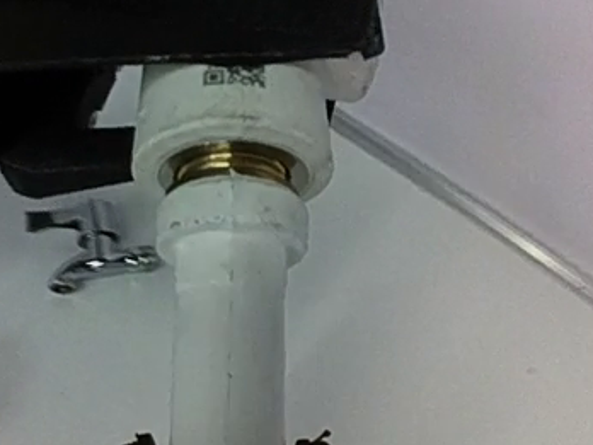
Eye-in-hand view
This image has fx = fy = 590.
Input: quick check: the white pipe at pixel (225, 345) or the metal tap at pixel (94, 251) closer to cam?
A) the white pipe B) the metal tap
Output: A
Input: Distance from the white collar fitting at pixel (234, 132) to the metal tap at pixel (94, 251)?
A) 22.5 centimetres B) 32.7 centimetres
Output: B
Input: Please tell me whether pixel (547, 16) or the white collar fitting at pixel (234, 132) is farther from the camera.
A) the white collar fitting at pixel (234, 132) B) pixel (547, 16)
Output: B
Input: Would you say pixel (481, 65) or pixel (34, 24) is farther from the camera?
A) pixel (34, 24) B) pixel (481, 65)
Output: B
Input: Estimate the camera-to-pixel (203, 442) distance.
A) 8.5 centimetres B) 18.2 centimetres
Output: A
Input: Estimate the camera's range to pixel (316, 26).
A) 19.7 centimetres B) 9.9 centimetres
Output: B
